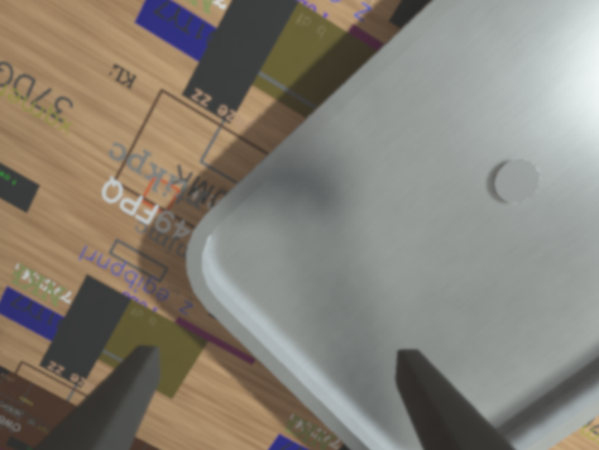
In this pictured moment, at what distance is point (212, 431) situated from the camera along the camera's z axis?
0.788 ft

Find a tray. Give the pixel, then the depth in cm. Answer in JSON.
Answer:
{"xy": [432, 216], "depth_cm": 20.9}

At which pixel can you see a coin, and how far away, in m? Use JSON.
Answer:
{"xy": [516, 181], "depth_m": 0.204}

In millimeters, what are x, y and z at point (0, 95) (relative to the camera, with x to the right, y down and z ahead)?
(-137, -60, 194)

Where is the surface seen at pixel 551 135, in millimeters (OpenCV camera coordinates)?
(111, -40, 201)

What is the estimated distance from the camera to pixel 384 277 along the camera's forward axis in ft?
0.710

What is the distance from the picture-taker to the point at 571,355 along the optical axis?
229 mm

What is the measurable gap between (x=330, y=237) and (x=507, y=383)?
0.119 meters

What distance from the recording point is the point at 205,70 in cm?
19.3

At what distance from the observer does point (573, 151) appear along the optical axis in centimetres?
20.3

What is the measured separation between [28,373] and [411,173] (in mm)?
222

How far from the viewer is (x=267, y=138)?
201mm

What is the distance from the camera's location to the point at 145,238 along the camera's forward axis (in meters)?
0.212

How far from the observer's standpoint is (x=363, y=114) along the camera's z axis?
0.197 m
